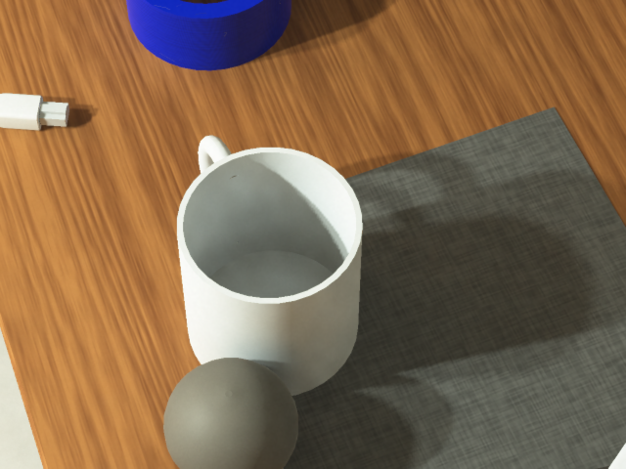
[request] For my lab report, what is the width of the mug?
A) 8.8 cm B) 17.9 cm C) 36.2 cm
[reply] A) 8.8 cm
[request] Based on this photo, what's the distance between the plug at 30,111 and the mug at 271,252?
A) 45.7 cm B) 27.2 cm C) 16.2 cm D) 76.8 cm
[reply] C) 16.2 cm
